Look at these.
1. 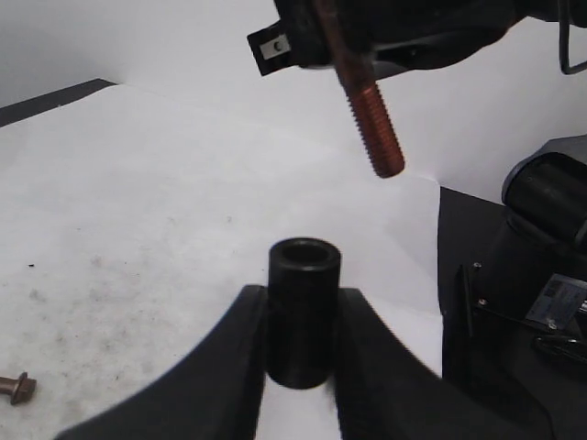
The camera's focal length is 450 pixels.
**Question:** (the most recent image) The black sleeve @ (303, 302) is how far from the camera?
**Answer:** 0.105 m.

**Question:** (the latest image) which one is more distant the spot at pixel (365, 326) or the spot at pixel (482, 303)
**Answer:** The spot at pixel (482, 303).

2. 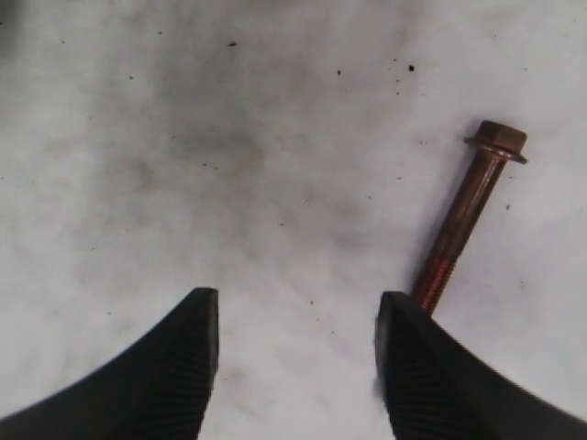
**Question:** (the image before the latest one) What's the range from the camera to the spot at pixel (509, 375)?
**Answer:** 0.396 m.

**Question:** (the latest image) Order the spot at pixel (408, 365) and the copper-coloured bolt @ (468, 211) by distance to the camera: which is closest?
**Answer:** The spot at pixel (408, 365).

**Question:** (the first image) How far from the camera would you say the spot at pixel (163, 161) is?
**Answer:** 0.622 m.

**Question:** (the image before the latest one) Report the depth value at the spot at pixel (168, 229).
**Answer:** 0.490 m.

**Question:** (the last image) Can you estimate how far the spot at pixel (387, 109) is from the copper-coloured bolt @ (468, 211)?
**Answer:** 0.045 m.

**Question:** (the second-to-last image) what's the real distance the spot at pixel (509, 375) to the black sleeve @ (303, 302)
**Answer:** 0.368 m.

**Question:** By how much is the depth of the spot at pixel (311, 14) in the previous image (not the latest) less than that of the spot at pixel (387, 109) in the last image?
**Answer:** 0.042 m.

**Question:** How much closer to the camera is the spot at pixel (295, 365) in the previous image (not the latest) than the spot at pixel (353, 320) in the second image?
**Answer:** 0.060 m.

